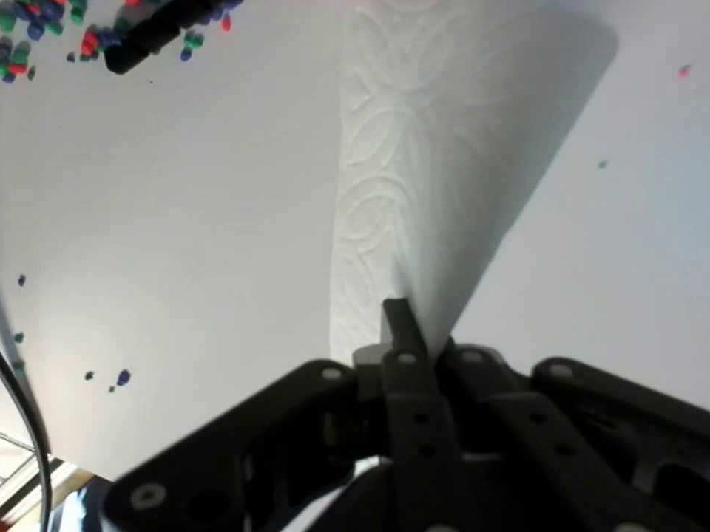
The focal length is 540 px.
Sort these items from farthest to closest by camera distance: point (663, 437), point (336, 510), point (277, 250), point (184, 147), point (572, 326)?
point (572, 326) > point (277, 250) > point (184, 147) > point (663, 437) > point (336, 510)

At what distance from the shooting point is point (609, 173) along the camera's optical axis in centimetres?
30.6

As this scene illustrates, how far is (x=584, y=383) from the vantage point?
0.118 m

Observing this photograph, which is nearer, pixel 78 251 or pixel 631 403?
pixel 631 403

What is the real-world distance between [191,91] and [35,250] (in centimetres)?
10.0

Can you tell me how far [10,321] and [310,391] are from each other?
0.202m

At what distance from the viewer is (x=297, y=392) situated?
0.111m

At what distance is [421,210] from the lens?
0.510 feet

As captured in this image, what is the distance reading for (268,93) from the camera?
0.228 meters

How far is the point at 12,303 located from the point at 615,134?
31.0 cm

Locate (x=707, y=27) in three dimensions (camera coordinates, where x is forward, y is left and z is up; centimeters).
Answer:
(27.8, -17.0, 11.6)

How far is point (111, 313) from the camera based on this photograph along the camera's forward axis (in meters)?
0.259

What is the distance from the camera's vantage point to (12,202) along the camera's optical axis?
0.715 feet

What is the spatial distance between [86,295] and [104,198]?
2.03 inches

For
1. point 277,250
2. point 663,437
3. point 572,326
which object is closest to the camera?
point 663,437

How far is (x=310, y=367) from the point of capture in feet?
0.398

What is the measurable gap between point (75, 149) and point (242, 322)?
0.386 feet

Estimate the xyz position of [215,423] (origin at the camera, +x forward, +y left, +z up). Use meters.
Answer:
(0.101, 0.027, -0.030)

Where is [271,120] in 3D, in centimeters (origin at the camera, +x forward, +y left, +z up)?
(23.4, 3.6, 6.3)

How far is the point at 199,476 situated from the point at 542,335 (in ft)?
1.011

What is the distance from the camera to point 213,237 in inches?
10.00

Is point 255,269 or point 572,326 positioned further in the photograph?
point 572,326
